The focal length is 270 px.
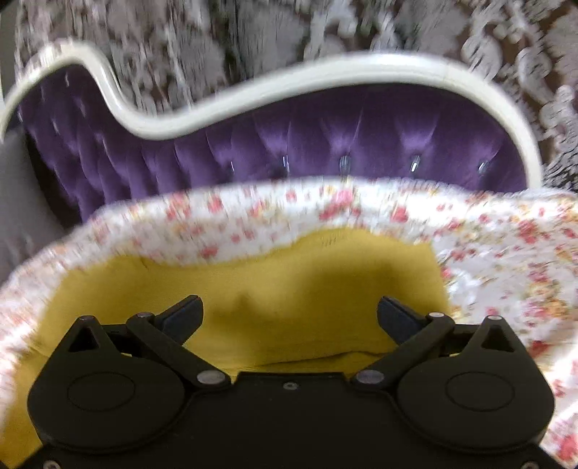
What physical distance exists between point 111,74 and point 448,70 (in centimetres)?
67.3

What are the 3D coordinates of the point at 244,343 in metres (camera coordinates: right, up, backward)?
(-0.033, -0.075, -0.175)

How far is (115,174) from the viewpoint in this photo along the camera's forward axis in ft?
1.669

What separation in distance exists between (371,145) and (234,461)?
0.347m

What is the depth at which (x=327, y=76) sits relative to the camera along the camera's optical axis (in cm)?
32.7

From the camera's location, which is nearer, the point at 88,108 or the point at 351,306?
the point at 351,306

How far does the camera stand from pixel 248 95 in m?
0.381

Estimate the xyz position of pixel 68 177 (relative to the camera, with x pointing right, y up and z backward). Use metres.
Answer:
(-0.577, 0.153, -0.508)

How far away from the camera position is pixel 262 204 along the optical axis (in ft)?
1.139

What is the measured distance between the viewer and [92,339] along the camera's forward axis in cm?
6.6

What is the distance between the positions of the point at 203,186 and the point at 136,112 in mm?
272

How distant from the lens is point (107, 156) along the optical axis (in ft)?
1.622

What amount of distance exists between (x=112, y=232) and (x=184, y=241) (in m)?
0.192

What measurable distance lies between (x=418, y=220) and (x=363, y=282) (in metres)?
0.133

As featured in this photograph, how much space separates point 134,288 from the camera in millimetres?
248

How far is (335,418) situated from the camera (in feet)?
0.146

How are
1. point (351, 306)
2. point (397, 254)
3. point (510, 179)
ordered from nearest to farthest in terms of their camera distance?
point (351, 306) < point (397, 254) < point (510, 179)

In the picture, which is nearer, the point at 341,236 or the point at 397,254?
the point at 397,254

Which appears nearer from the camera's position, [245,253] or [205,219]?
[245,253]

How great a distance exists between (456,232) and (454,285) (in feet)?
0.288

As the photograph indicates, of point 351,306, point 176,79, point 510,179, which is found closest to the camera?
point 351,306

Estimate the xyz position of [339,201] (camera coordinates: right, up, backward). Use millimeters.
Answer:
(56, 42, -316)

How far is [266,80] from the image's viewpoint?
0.366 metres
